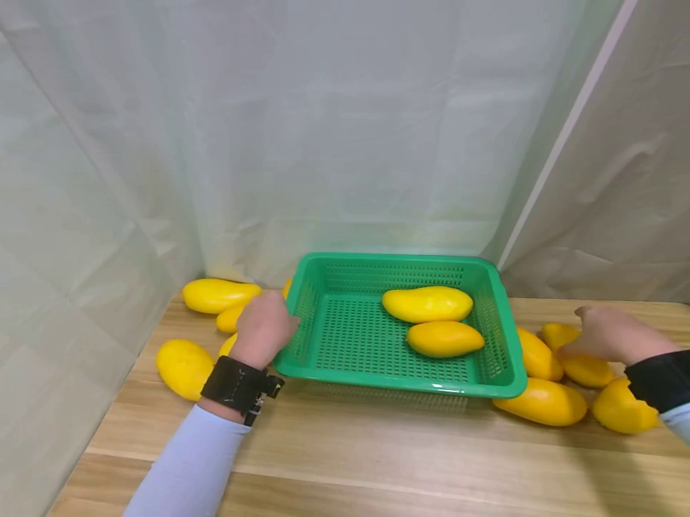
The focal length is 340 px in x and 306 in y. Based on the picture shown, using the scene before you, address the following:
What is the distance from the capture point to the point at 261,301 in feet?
1.51

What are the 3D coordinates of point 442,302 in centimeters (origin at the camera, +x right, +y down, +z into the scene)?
(16.9, 8.5, 60.2)

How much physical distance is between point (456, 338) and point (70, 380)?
586mm

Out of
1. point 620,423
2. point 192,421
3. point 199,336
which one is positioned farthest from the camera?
point 199,336

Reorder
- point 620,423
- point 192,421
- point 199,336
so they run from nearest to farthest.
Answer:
point 192,421 < point 620,423 < point 199,336

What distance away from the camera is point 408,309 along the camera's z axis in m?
0.60

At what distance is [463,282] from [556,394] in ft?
0.76

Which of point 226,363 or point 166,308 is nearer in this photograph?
point 226,363

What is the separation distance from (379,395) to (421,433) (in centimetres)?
8.3

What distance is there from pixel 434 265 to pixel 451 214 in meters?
0.11

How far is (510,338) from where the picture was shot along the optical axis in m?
0.50

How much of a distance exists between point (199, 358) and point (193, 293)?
16.1cm

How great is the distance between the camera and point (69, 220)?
46.3 cm

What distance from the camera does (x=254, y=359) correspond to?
15.63 inches

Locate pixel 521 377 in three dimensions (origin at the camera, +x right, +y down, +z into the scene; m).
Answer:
(0.230, 0.172, 0.458)

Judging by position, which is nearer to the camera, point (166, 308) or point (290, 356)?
point (290, 356)

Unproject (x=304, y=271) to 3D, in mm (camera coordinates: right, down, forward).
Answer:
(-75, 26, 615)

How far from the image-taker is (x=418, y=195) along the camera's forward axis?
0.53 m

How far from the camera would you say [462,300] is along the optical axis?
612mm

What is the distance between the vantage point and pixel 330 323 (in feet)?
2.12

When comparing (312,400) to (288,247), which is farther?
(288,247)

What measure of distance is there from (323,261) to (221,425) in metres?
0.35

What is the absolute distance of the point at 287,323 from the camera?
44.7 centimetres
